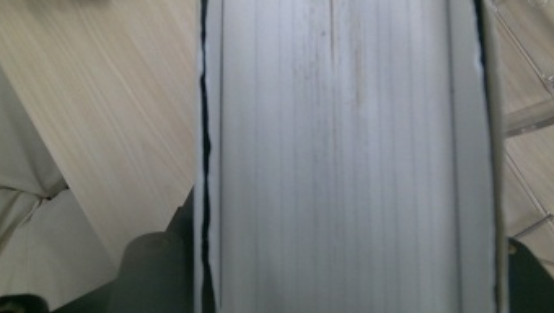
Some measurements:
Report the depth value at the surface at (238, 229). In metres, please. Roughly 0.064 metres.
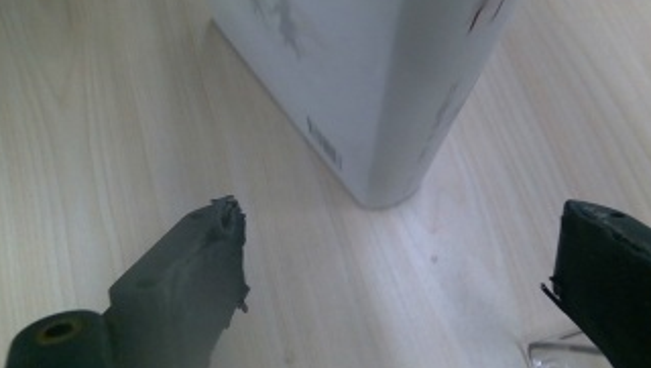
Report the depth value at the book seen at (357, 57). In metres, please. Roughly 0.138 metres.
